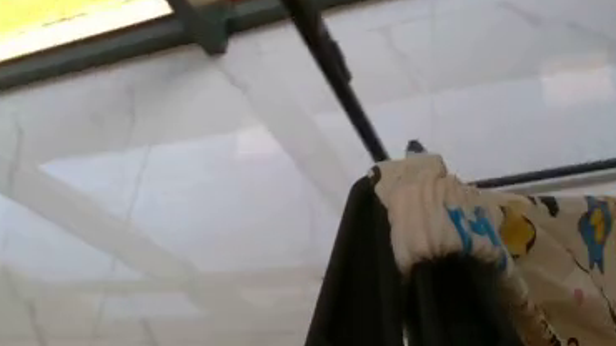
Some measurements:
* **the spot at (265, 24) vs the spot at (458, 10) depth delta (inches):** 5.9
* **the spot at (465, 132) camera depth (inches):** 25.6
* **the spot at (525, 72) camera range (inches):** 25.7
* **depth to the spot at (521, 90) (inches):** 25.3
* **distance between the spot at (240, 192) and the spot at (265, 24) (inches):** 12.1
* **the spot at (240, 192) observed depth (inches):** 29.4
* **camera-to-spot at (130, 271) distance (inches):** 29.3
